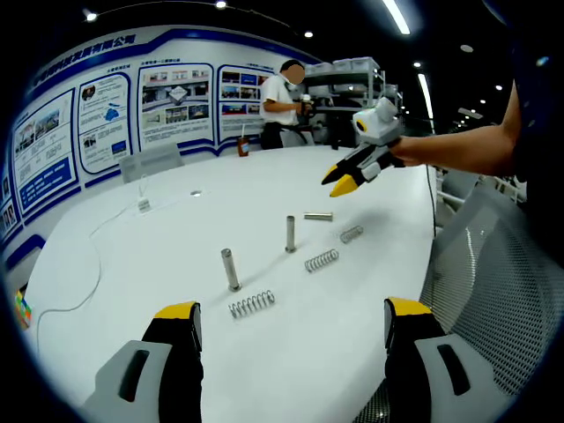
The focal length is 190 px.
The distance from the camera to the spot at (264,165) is 85.4 centimeters.
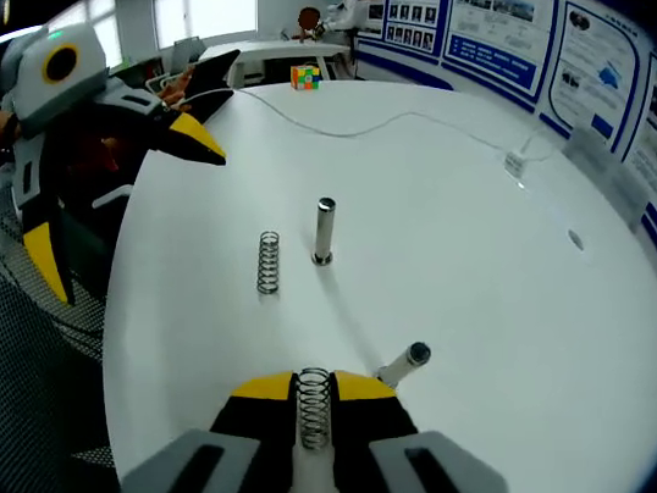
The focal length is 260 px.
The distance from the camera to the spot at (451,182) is 30.4 centimeters.
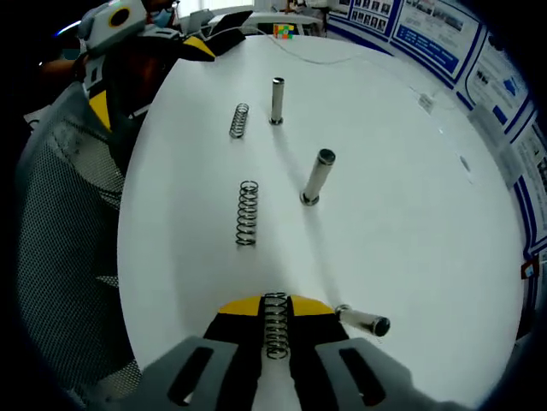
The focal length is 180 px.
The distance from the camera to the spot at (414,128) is 22.4 centimeters.
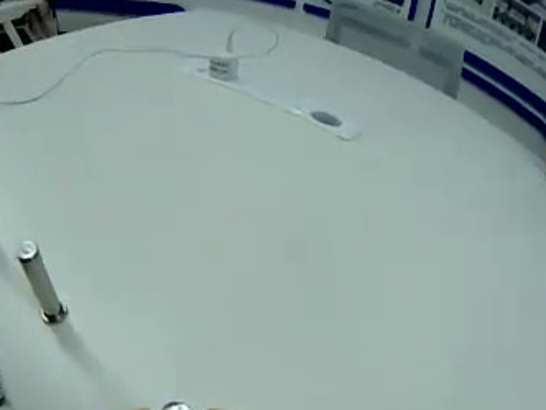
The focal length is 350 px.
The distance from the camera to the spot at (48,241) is 20.6 centimeters.
